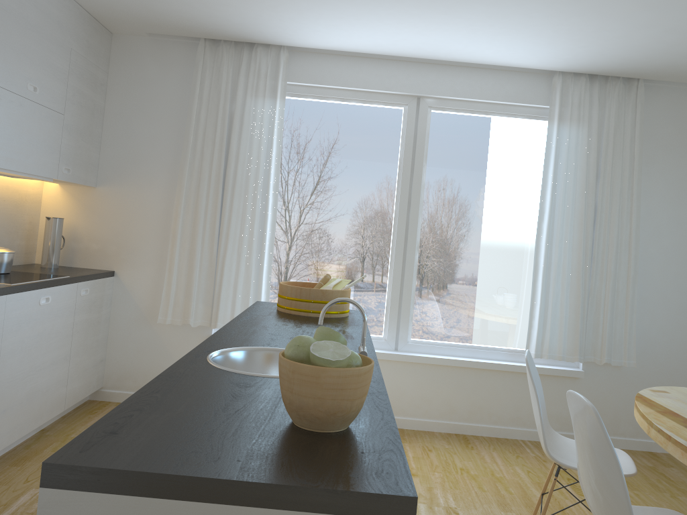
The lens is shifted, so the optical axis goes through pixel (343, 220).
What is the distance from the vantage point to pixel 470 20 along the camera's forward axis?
11.6 feet

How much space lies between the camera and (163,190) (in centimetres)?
439

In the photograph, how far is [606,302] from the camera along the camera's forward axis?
4.28 meters

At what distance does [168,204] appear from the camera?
14.4ft

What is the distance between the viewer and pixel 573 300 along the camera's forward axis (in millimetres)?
4259

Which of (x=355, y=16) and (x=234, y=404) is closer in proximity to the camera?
(x=234, y=404)

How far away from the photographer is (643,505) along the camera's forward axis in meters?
3.36

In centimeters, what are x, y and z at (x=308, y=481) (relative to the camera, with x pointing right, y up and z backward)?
(-6, -43, -97)

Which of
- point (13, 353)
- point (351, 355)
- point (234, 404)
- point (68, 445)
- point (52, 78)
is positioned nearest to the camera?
point (68, 445)

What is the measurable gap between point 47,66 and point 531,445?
4059mm

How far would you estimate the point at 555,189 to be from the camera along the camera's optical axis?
438 cm

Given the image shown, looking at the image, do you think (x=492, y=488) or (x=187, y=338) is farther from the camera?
(x=187, y=338)

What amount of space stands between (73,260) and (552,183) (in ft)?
11.7

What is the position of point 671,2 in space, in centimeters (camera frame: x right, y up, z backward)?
(168, 111, -304)

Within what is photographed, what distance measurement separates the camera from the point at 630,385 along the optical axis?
4.36m

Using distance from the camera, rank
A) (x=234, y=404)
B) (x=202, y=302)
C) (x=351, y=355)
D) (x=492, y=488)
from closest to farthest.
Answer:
1. (x=351, y=355)
2. (x=234, y=404)
3. (x=492, y=488)
4. (x=202, y=302)

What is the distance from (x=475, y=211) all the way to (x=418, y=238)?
474 mm

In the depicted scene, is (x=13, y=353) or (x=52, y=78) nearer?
(x=13, y=353)

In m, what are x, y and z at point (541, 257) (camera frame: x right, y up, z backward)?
(1.44, -0.28, -4.32)

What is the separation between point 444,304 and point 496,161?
1.15m

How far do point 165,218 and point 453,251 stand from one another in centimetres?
216

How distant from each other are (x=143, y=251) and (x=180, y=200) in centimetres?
48

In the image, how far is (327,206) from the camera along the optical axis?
14.7ft
